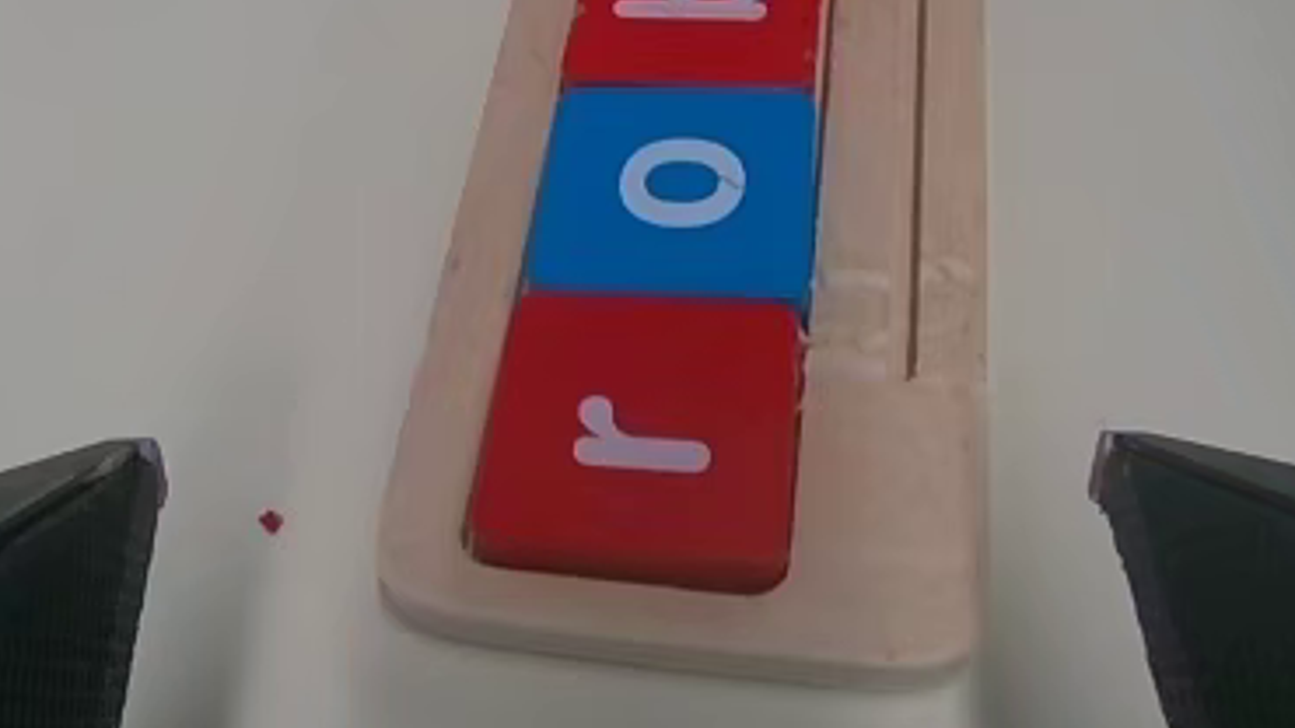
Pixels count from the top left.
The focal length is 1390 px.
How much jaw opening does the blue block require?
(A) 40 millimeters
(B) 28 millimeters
(B) 28 millimeters
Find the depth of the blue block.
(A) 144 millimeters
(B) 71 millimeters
(A) 144 millimeters
